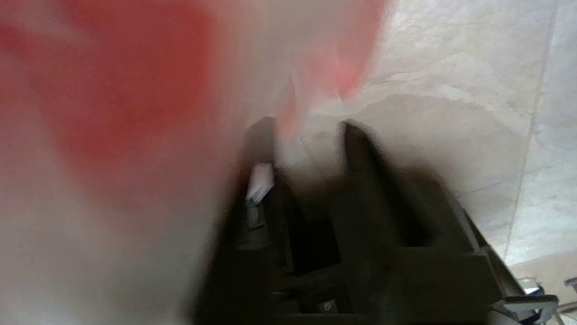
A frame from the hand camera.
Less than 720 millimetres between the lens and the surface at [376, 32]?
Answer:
Yes
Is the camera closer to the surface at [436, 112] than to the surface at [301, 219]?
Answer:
Yes
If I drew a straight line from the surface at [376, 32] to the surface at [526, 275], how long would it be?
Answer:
1107 millimetres
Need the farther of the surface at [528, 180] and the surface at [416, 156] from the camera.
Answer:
The surface at [528, 180]
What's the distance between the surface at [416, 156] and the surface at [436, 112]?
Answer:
92 millimetres
